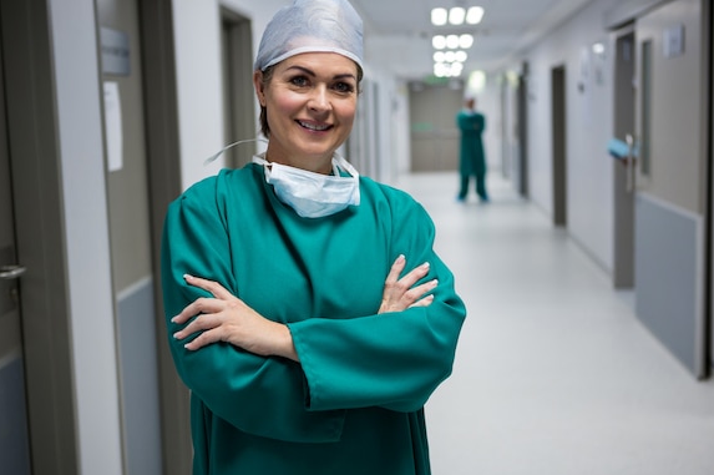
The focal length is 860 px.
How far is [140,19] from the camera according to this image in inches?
119

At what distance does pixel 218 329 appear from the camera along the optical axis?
52.3 inches

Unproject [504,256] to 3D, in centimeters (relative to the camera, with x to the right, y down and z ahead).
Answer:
(146, 19, 850)

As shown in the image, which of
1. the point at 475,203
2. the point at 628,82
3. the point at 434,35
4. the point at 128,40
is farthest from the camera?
the point at 475,203

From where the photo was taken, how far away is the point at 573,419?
3935 millimetres

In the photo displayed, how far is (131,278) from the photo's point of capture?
2.89 meters

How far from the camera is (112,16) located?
9.13ft

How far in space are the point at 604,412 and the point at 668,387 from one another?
550mm

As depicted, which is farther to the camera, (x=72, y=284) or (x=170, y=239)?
(x=72, y=284)

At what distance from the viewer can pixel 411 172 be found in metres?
22.4

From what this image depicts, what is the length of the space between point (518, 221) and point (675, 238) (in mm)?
6471

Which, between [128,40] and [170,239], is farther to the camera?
[128,40]

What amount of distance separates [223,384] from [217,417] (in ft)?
0.51

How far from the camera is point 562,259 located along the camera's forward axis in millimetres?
8281

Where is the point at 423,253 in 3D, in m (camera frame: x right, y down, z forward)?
(0.12, 0.03, 1.50)

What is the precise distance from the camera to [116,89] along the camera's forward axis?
277 cm

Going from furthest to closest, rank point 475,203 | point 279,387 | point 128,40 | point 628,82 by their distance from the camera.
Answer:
point 475,203
point 628,82
point 128,40
point 279,387

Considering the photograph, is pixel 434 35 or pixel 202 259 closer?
pixel 202 259

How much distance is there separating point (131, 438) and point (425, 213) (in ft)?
5.78

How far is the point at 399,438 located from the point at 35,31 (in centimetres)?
133

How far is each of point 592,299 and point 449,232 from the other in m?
3.91

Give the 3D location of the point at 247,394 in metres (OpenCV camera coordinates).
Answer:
(-0.17, 0.24, 1.33)

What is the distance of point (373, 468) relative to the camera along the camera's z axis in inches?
57.5
